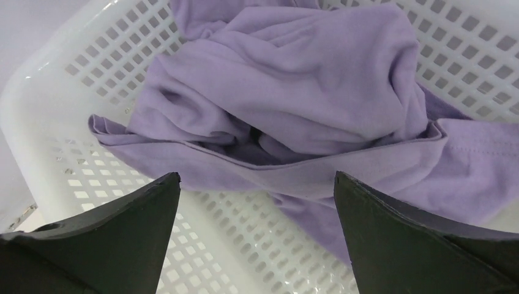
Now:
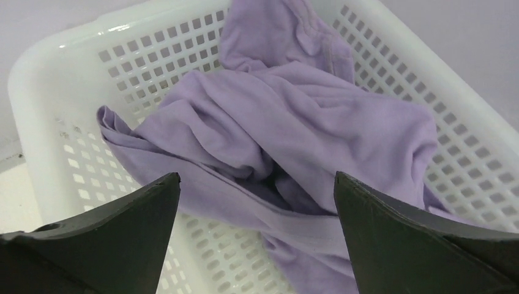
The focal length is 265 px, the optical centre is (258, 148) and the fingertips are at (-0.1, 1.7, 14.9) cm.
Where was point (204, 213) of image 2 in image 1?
[205, 186]
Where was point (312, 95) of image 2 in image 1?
[270, 38]
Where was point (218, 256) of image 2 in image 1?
[234, 222]
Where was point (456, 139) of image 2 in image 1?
[452, 29]
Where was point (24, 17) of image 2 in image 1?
out of view
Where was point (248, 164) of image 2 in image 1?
[217, 130]
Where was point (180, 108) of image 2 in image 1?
[147, 96]
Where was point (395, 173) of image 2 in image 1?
[368, 94]
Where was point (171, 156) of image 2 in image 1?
[160, 142]
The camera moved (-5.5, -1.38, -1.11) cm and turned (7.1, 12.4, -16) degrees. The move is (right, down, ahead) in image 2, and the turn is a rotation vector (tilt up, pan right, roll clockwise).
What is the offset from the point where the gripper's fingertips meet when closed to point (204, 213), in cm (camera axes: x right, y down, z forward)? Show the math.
Same point in image 1: (205, 186)
Lens distortion: small
With the camera's turn undone = (205, 186) rotated by (-7.1, -12.4, 16) degrees = (126, 198)
Parallax in x = 126 - 204 = -78 px
Pixels from centre = 126 - 258 = -132 px
Depth = (focal length × move right - pixels from centre × move ahead) / parallax = (265 × (-5.5) - (-132) × (-1.11)) / (-78) = (-1457.5 - 146.52) / (-78) = -1604.02 / (-78) = 20.6 cm
Right of the camera = (x - centre x) × depth / focal length = (204 - 258) × 20.6 / 265 = -4.2 cm
Down from the camera = (y - centre y) × depth / focal length = (213 - 148) × 20.6 / 265 = 5.1 cm
Offset = (right, down, depth) - fingertips = (-4.2, 5.1, 20.6) - (-0.1, 1.7, 14.9) = (-4.1, 3.4, 5.7) cm
Between the fingers? no
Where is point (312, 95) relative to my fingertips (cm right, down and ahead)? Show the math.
Same point in image 1: (270, 38)
Lens distortion: small
With the camera's turn undone = (270, 38) rotated by (-7.1, -12.4, 16) degrees = (238, 74)
Parallax in x = 238 - 312 = -74 px
Pixels from centre = 238 - 258 = -20 px
Depth = (focal length × move right - pixels from centre × move ahead) / parallax = (265 × (-5.5) - (-20) × (-1.11)) / (-74) = (-1457.5 - 22.2) / (-74) = -1479.7 / (-74) = 20.0 cm
Right of the camera = (x - centre x) × depth / focal length = (312 - 258) × 20.0 / 265 = 4.1 cm
Down from the camera = (y - centre y) × depth / focal length = (95 - 148) × 20.0 / 265 = -4.0 cm
Offset = (right, down, depth) - fingertips = (4.1, -4.0, 20.0) - (-0.1, 1.7, 14.9) = (4.2, -5.7, 5.1) cm
Between the fingers? no
